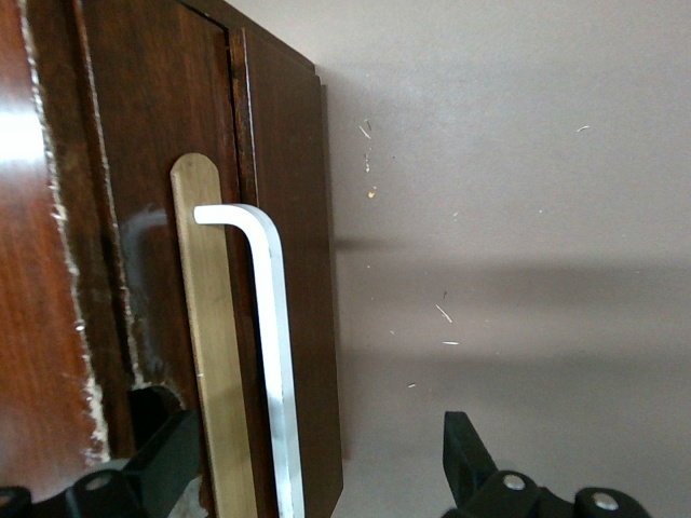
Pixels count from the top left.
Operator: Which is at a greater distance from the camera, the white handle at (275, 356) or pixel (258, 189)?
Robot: pixel (258, 189)
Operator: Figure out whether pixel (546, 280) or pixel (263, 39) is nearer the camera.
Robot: pixel (263, 39)
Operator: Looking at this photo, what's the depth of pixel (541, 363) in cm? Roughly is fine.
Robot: approximately 29 centimetres
